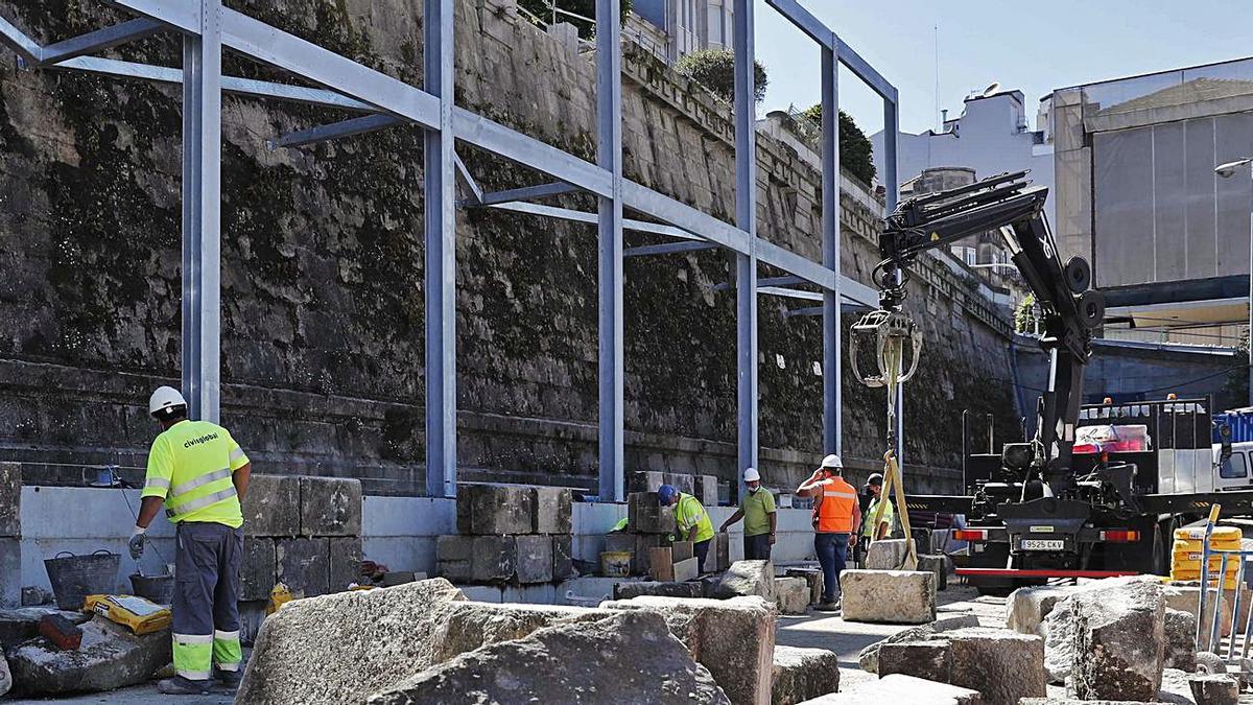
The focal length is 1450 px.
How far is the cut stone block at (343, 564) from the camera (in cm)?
971.1
